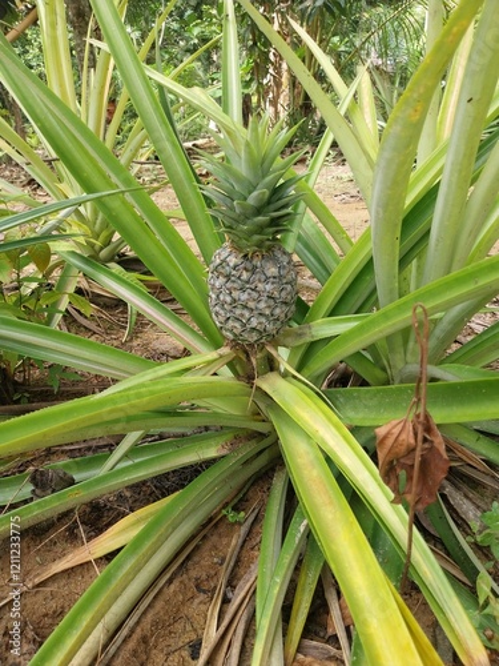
1. The pineapple crown at column 253, row 184 — how wide is it in reality? Reply in plain English.
About 0.106m, judging by the image.
2. How wide is the withered leaf at column 405, row 458, for grasping purposes? Reply in plain English.
roughly 0.079m
3. How much does the pineapple fruit at column 252, row 233 measure along its longest side? Reply in plain English.
0.262m or so.
4. What's the length of the vector from the withered leaf at column 405, row 458 to the pineapple fruit at column 252, row 233? Reply in plain English.
They're about 0.331m apart.
